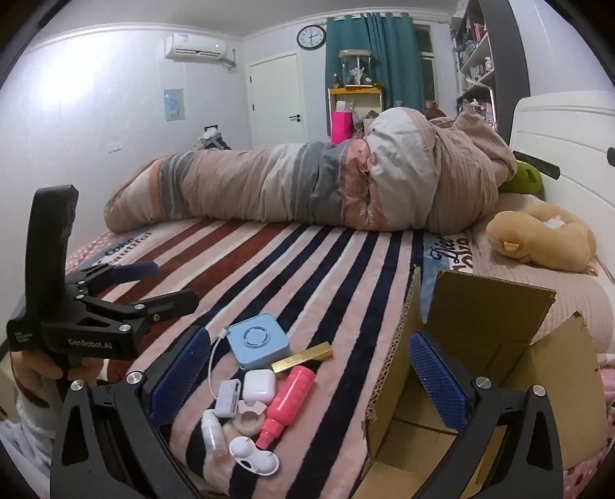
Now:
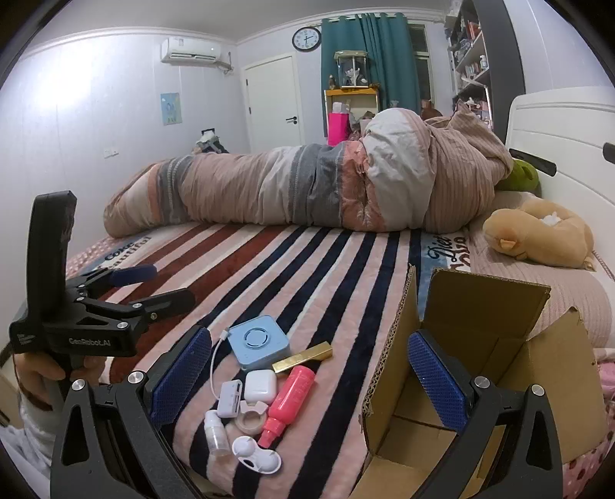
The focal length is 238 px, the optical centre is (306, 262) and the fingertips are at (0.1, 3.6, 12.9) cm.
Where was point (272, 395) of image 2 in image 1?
[271, 396]
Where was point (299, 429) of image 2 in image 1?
[297, 431]
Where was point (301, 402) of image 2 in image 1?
[300, 403]
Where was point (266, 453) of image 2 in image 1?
[263, 454]
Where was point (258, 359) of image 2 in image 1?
[258, 358]
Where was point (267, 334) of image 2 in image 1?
[267, 333]
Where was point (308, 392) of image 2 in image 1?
[308, 393]
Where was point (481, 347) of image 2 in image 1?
[484, 351]
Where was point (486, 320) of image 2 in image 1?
[490, 324]
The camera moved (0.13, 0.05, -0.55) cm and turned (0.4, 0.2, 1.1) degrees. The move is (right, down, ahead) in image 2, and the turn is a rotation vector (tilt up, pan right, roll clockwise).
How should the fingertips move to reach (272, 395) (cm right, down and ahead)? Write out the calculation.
Same point in image 1: (271, 396)
Lens distortion: too large to triangulate
Depth by eye ≈ 26.0 cm
Right of the camera ≈ -4.3 cm
Down from the camera ≈ 16.7 cm
Offset = (right, down, depth) - fingertips = (-4.3, 16.7, 26.0) - (0.1, 3.6, 12.9) = (-4.4, 13.1, 13.1) cm
Would the fingertips close on that exact spot? no
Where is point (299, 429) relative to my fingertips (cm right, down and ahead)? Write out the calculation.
Same point in image 1: (297, 431)
Lens distortion: too large to triangulate
Depth by eye ≈ 22.8 cm
Right of the camera ≈ -0.9 cm
Down from the camera ≈ 19.7 cm
Offset = (right, down, depth) - fingertips = (-0.9, 19.7, 22.8) - (0.1, 3.6, 12.9) = (-1.0, 16.1, 9.9) cm
Would the fingertips close on that exact spot? no
